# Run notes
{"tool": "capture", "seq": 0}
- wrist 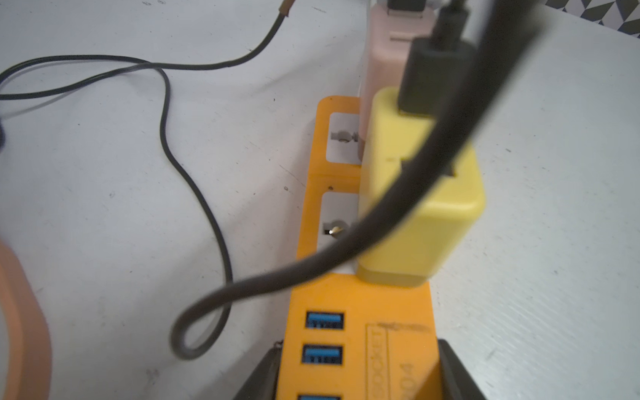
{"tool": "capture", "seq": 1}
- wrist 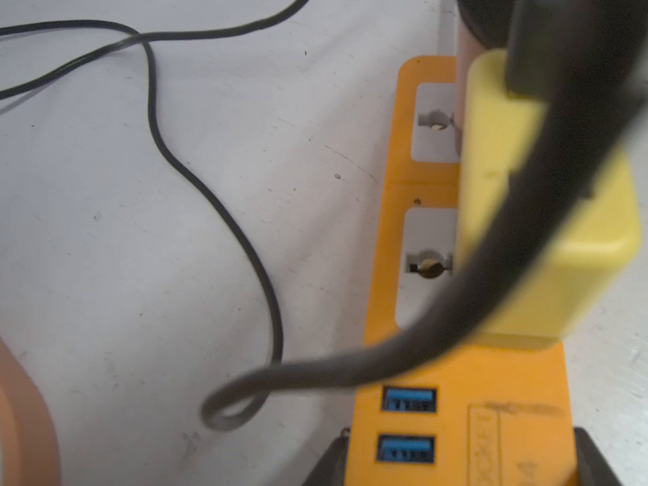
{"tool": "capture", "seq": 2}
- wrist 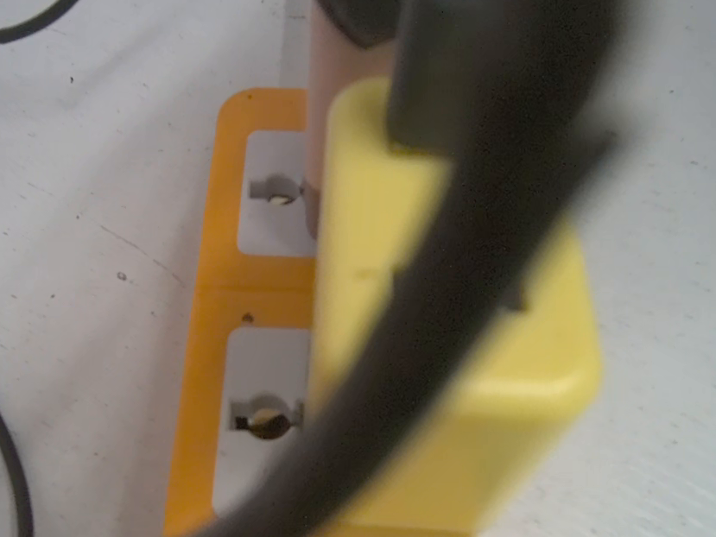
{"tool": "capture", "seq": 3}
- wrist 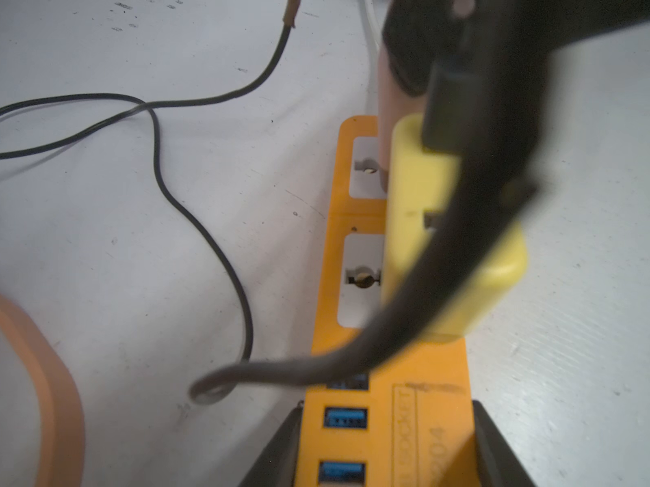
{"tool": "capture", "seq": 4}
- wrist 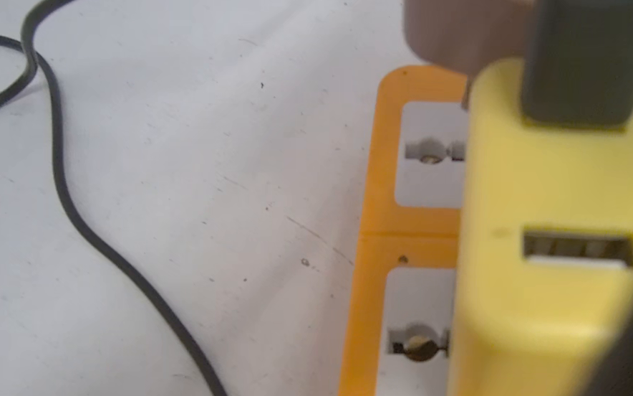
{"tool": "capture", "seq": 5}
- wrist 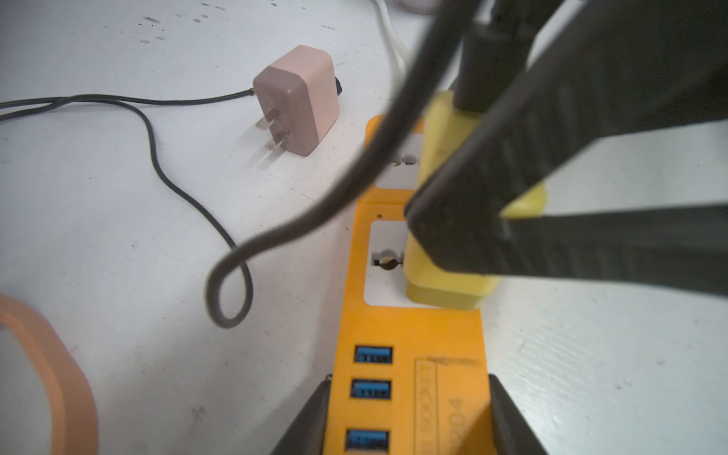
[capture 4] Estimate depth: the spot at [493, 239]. 6.6 centimeters
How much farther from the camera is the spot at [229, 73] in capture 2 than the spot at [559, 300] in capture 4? 14.3 centimeters
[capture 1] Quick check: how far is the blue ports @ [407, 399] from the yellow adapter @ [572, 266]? 5.3 centimeters
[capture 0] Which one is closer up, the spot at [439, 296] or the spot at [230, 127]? The spot at [439, 296]
